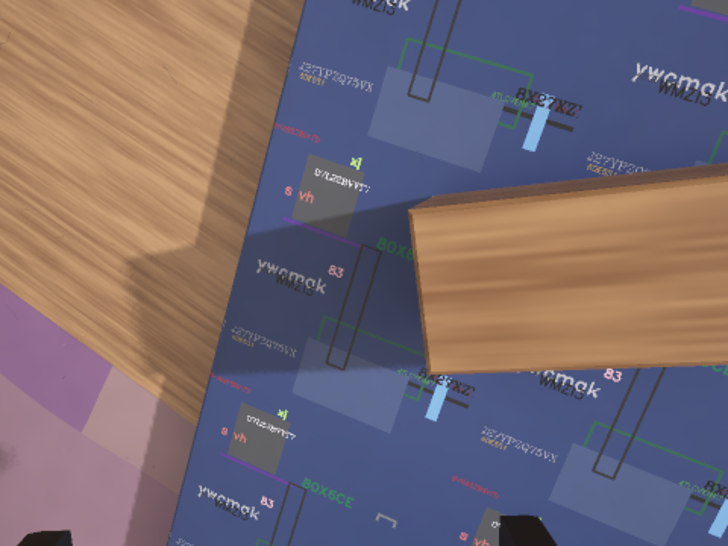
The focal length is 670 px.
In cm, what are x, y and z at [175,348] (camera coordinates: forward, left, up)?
(20.7, 5.8, -2.3)

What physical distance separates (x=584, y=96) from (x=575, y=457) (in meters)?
0.088

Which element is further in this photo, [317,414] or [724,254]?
[317,414]

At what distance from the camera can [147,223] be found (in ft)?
0.659

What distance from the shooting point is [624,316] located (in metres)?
0.126

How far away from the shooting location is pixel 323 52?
0.546ft

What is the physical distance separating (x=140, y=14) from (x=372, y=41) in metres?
0.071

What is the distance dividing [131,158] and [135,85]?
21 millimetres

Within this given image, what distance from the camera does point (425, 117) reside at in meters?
0.163

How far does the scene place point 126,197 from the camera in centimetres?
20.1

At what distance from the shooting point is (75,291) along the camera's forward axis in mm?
213

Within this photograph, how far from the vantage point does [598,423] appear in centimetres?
16.6

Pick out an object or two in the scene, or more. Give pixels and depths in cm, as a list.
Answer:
- book [481,448]: 17.6 cm
- block [624,270]: 12.5 cm

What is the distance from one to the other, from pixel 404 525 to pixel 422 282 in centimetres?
8.5

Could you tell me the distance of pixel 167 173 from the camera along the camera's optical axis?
0.643 ft

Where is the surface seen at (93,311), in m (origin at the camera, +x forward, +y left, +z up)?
(0.213, 0.085, -0.012)
